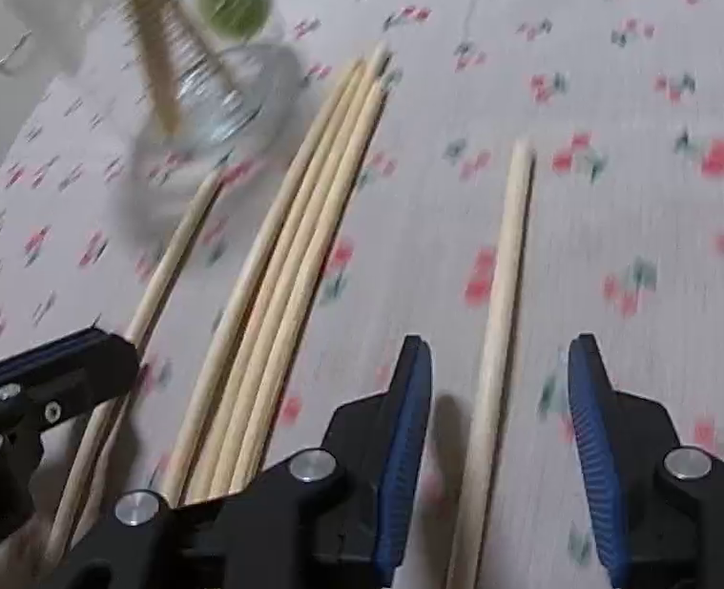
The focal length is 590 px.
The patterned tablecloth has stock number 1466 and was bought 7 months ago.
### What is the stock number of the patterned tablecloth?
It is 1466.

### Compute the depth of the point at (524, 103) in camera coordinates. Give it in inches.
around 6.7 inches

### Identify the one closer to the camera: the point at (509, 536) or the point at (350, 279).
the point at (509, 536)

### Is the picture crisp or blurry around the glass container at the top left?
Blurry

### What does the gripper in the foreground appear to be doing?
It appears to be about to pick up a wooden stick from the table.

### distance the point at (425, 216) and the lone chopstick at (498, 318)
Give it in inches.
around 1.6 inches

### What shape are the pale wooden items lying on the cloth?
They are long, thin, straight sticks.

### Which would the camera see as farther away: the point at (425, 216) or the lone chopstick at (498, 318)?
the point at (425, 216)

